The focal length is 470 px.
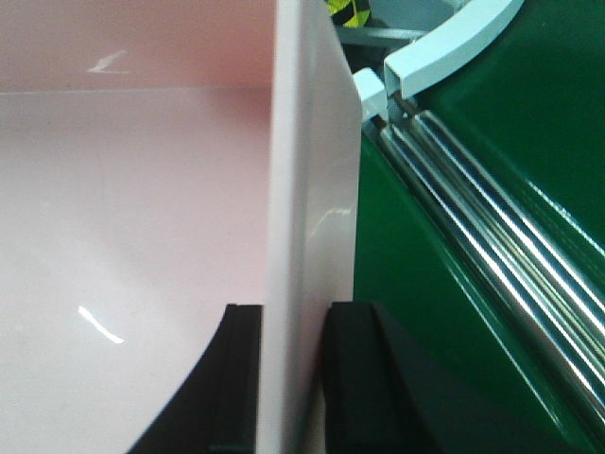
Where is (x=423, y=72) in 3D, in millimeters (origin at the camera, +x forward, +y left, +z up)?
(493, -127, 146)

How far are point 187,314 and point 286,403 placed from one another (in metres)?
0.15

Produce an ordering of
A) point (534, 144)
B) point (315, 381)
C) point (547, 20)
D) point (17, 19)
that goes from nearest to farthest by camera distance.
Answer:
point (315, 381)
point (17, 19)
point (534, 144)
point (547, 20)

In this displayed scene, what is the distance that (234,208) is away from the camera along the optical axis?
226 mm

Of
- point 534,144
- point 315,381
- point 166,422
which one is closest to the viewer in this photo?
point 166,422

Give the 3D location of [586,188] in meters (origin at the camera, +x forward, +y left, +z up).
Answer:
(0.410, -0.247, 0.020)

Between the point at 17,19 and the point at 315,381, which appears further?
the point at 17,19

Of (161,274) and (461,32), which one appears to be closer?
(161,274)

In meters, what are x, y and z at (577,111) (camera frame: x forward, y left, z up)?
(0.456, -0.265, 0.097)

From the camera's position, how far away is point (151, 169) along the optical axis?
0.23m

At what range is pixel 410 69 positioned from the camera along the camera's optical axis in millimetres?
484

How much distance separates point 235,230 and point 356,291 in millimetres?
225

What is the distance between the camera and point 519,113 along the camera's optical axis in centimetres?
46.5

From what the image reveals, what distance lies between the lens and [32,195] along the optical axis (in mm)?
226

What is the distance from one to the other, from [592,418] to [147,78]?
1.191 ft

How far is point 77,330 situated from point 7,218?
63 millimetres

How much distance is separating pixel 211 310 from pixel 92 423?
2.76 inches

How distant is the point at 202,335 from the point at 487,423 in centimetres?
17.5

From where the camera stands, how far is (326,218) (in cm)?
12.4

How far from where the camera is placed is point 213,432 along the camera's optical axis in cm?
6.7

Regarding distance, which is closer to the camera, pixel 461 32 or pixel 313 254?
pixel 313 254

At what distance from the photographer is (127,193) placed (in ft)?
0.74

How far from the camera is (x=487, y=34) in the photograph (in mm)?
509
